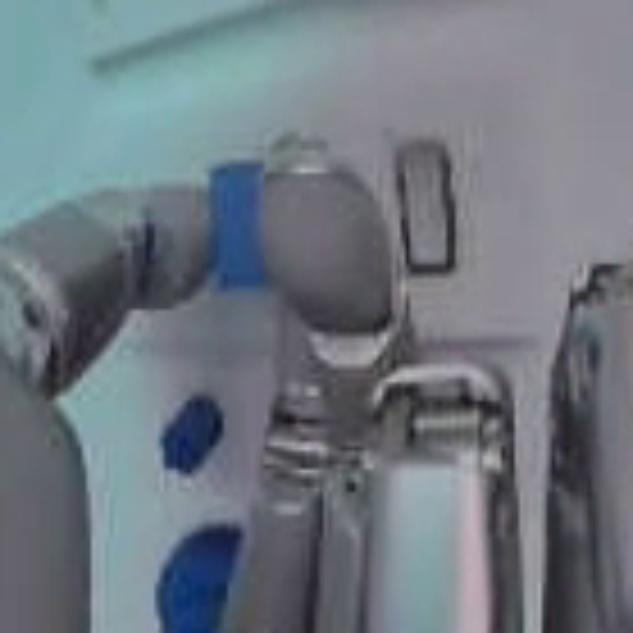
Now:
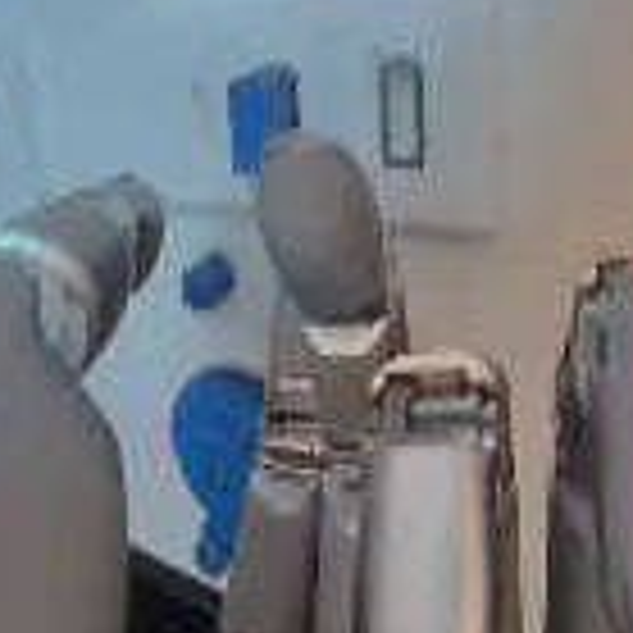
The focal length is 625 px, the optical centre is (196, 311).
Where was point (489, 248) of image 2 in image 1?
[529, 351]
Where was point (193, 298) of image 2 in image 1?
[176, 454]
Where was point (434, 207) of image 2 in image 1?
[470, 316]
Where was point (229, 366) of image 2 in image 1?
[217, 526]
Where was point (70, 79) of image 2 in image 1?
[6, 209]
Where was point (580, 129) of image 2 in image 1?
[630, 197]
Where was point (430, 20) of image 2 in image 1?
[447, 91]
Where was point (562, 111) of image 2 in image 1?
[608, 179]
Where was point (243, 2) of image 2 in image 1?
[212, 96]
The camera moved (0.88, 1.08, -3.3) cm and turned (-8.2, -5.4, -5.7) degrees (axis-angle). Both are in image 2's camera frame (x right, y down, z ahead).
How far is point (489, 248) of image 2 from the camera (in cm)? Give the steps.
Same point in image 1: (529, 351)
Lens distortion: too large to triangulate
Depth by eye ≈ 15.4 cm
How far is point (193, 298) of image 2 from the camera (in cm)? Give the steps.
Same point in image 1: (176, 454)
Lens distortion: too large to triangulate
Depth by eye ≈ 20.5 cm
